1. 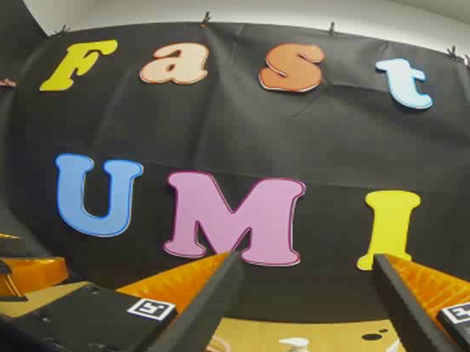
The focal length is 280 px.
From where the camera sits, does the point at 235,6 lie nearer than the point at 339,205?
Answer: no
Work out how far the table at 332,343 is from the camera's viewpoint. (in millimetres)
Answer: 606
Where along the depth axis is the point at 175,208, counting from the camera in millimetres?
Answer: 732
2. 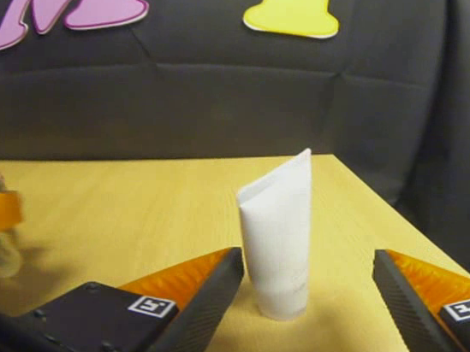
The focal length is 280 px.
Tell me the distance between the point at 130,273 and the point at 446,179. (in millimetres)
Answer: 628
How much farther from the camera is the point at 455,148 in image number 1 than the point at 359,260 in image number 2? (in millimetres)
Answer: 427
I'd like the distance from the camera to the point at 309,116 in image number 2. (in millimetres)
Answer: 466
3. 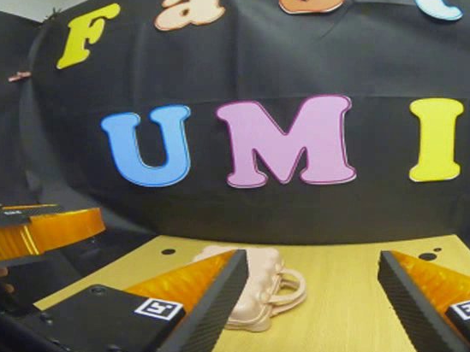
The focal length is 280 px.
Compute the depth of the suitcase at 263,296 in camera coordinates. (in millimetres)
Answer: 493
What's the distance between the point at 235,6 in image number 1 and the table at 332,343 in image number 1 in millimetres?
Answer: 2070
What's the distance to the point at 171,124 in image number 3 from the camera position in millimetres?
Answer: 814
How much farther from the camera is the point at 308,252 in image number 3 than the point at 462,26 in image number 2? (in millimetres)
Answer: 490
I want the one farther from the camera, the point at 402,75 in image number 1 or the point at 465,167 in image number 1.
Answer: point at 402,75 in image number 1
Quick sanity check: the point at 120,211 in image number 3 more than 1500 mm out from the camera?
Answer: no
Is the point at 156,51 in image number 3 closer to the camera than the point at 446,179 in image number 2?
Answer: no
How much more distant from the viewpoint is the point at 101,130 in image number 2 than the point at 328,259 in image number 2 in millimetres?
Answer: 217
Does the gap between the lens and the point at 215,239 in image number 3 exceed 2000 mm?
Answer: no
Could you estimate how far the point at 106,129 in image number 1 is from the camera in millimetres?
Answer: 799
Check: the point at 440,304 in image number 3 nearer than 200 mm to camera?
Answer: yes
